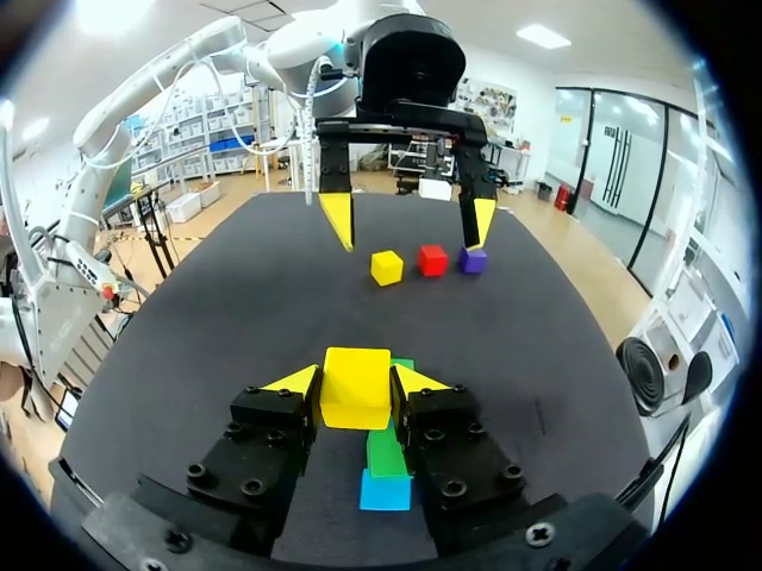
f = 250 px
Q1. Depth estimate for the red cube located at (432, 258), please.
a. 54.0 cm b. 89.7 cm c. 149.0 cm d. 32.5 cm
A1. d

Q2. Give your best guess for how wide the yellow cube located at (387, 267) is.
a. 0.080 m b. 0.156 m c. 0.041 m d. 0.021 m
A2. c

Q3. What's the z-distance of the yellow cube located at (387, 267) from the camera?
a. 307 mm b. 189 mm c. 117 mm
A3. a

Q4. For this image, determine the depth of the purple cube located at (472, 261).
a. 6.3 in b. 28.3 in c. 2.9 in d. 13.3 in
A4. d

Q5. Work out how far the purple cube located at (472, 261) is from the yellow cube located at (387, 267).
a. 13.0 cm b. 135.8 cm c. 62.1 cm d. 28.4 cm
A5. a

